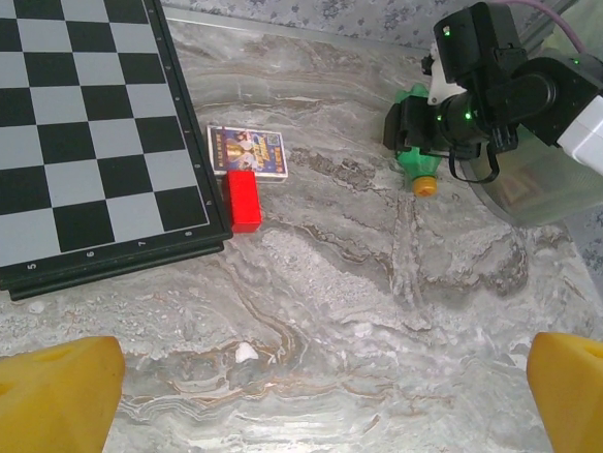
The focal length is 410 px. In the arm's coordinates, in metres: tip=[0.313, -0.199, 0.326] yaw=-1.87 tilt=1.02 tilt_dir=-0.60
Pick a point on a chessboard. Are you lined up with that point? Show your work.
Chessboard: at (75, 112)
Spot straight below the gripper: (166, 407)
Gap right in the picture ≈ -0.127 m
Gap up in the picture ≈ 0.236 m
Picture right, in the arm's axes = (cos(yaw), sin(yaw)) = (cos(-1.87), sin(-1.87)) = (-0.295, -0.956)
Picture up, in the arm's axes = (-sin(yaw), cos(yaw)) = (0.956, -0.295)
Move = gap right × picture right + gap up × picture up = -0.127 × (-0.295, -0.956) + 0.236 × (0.956, -0.295) = (0.263, 0.052) m
Target = tip + move = (0.313, -0.199) + (0.263, 0.052) = (0.576, -0.147) m
Distance to move = √(0.263² + 0.052²) = 0.268 m
Lined up (within 0.02 m)? 0.268 ≥ 0.02, so no
